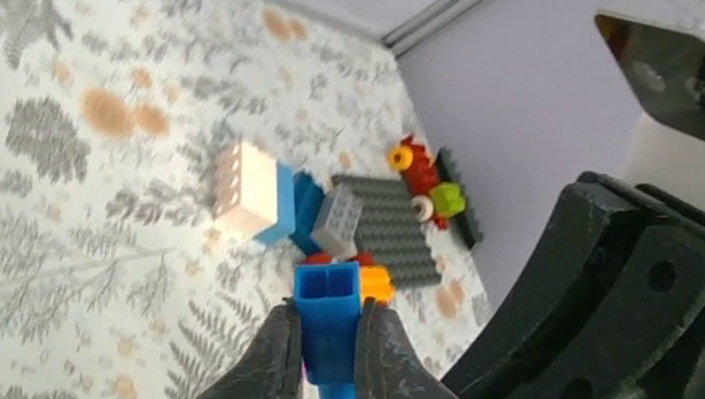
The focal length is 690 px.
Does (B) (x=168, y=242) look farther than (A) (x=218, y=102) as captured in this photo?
No

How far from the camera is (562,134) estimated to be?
0.88 m

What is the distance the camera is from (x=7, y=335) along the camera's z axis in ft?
1.23

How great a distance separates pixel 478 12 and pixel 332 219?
48.0 cm

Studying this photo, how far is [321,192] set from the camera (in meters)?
0.64

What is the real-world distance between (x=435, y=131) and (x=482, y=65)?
10.9 cm

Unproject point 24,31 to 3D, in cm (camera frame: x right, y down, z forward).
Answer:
(-22.5, -11.5, 47.9)

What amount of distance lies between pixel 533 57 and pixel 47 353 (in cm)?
71.3

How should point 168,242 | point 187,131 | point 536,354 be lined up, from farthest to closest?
point 187,131 > point 168,242 > point 536,354

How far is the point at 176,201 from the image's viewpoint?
52.1 cm

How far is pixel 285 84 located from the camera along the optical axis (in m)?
0.71

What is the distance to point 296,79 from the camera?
735 mm

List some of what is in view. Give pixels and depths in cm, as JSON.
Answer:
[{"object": "blue cap", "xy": [327, 293], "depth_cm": 14.1}]

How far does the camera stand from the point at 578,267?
0.18 m

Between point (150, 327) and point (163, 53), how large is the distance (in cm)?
24.7

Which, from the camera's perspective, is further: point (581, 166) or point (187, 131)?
point (581, 166)

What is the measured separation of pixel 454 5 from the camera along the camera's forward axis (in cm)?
95.1

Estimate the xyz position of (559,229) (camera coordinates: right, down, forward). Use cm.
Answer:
(5.5, 0.8, 18.6)
